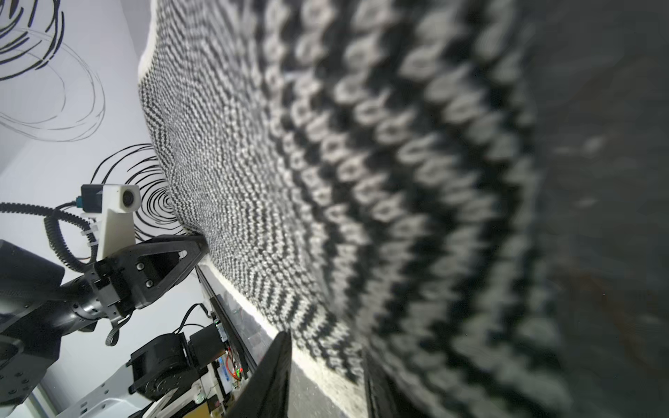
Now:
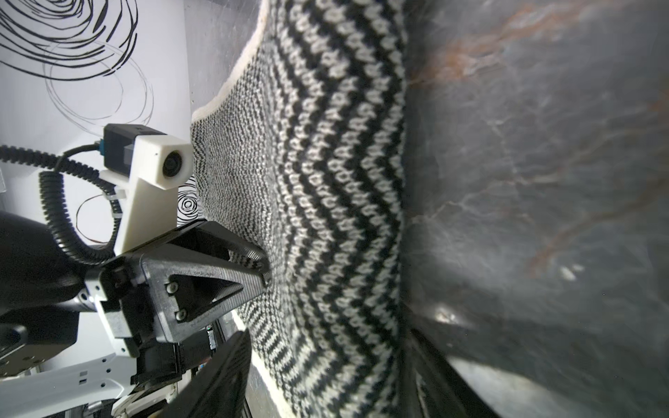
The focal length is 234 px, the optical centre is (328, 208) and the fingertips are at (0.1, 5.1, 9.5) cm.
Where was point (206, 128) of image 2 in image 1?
[156, 83]
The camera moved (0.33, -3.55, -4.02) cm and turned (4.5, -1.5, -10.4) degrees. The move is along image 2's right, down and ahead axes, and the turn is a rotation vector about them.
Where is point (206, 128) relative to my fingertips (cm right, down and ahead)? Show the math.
Same point in image 1: (156, 83)
Lens distortion: small
Without the rotation = (156, 83) rotated by (-4.5, 1.5, 10.4) degrees = (194, 81)
Shift in y = 81 - 128 = -47 px
Pixels from centre = 81 - 208 = -127 px
Depth = (focal length * move down - pixels from centre * move ahead) / shift = (234 * (-3.55) - (-127) * (-4.02)) / (-47) = (-830.7 - 510.54) / (-47) = -1341.24 / (-47) = 28.5 cm
Right of the camera ~ -14.9 cm
Down from the camera ~ -9.1 cm
From the fingertips = (right, down, depth) - fingertips = (-14.9, -9.1, 28.5) - (0.1, 5.1, 9.5) = (-15.0, -14.2, 19.0) cm
If I closed now, would that point be between the fingertips? no
